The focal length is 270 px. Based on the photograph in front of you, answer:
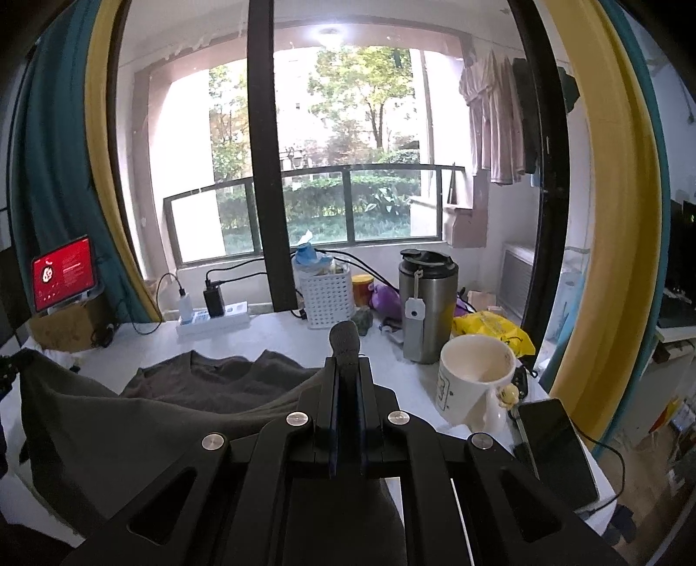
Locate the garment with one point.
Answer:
(144, 417)

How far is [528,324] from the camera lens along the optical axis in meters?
0.81

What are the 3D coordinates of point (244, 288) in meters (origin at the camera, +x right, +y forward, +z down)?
(-0.800, 2.055, -0.087)

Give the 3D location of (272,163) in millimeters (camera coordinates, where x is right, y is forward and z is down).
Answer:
(-166, 549, -313)

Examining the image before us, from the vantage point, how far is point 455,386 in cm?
27.7

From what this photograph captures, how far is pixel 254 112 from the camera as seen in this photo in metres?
0.48

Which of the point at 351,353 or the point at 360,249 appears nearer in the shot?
the point at 351,353

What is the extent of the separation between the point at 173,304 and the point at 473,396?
2.38 m

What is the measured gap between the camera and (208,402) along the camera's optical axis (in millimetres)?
361

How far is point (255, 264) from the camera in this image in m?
2.06

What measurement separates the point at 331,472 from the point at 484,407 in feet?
0.85

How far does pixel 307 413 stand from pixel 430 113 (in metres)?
2.44

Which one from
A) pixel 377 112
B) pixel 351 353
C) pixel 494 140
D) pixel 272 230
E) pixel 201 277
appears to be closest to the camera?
pixel 351 353

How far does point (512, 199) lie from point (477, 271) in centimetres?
72.9

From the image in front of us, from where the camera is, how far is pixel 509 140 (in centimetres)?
95.8

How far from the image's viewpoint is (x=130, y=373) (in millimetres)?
418

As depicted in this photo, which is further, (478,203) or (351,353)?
(478,203)

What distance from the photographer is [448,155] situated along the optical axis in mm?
1912
